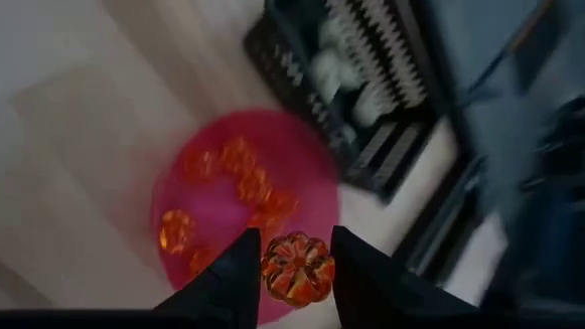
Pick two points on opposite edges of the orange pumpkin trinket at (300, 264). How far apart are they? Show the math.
Actual span ≈ 2.0 cm
Endpoints: (284, 300), (313, 237)
Span in the image = √((313 - 284)² + (300 - 237)²) = 69 px
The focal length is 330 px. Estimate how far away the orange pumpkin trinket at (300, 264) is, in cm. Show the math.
Distance from the camera = focal length · actual span / span in the image = 330 · 2.0 / 69 = 9.6 cm
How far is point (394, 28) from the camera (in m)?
0.244
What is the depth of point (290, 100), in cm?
22.4
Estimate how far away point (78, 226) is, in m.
0.168
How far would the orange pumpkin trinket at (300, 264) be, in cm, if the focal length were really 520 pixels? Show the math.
Distance from the camera = focal length · actual span / span in the image = 520 · 2.0 / 69 = 15.1 cm
